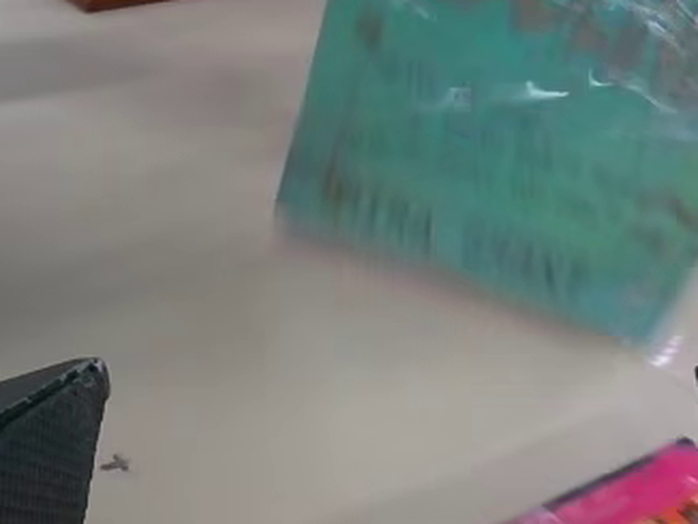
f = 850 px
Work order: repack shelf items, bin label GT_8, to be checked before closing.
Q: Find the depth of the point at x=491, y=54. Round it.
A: 11 inches
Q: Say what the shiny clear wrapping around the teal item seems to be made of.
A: It seems to be made of thin, clear plastic.
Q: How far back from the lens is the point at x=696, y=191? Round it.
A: 11 inches
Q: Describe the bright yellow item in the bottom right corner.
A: The item in the bottom right corner is mainly bright pink, not yellow.
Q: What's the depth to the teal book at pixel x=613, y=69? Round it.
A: 11 inches
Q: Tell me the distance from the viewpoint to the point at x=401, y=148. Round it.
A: 12 inches
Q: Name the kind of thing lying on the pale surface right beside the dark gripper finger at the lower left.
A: A tiny dark speck or scrap
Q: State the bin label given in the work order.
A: GT_8
